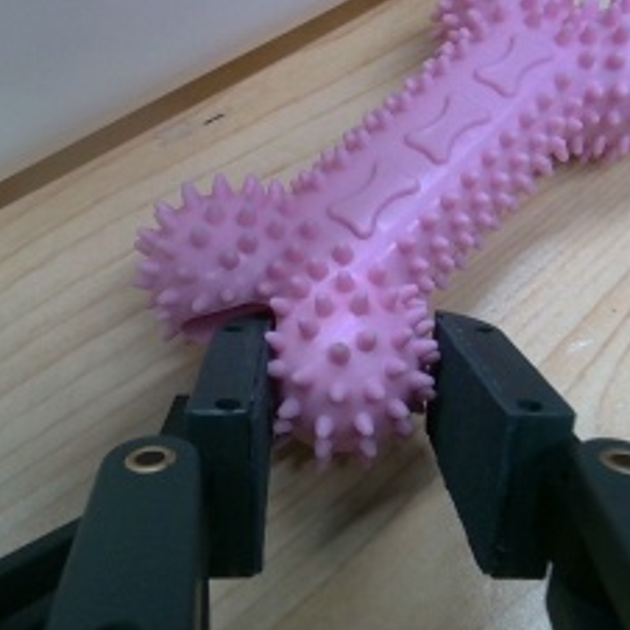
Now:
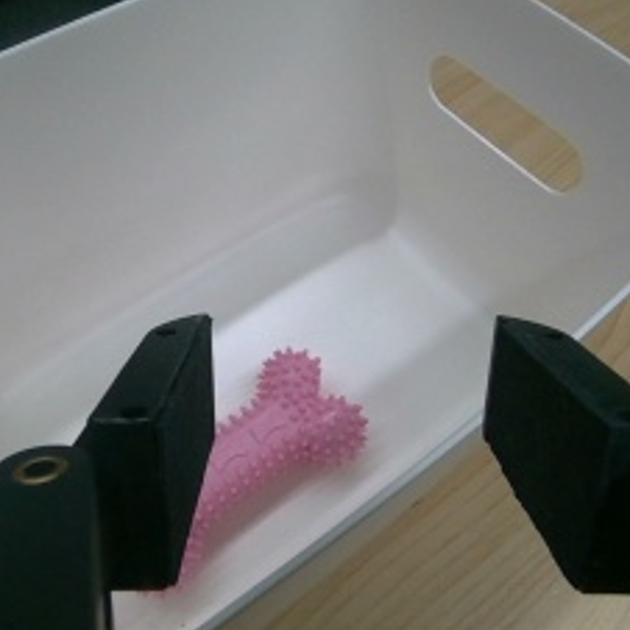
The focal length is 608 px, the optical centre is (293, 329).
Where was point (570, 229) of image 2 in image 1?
out of view
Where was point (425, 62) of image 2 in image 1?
out of view
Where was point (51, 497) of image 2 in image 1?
on the gripper
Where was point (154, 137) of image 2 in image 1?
out of view
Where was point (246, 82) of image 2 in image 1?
out of view
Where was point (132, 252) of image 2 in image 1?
out of view
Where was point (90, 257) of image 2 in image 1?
out of view
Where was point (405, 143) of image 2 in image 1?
out of view
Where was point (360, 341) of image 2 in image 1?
out of view
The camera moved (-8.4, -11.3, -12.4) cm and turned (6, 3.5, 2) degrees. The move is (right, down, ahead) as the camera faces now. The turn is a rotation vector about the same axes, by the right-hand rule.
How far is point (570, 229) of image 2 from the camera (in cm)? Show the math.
In image 1: out of view, so can't triangulate
Depth ≈ 24.6 cm
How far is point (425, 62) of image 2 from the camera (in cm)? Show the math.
In image 1: out of view, so can't triangulate
Depth ≈ 26.5 cm
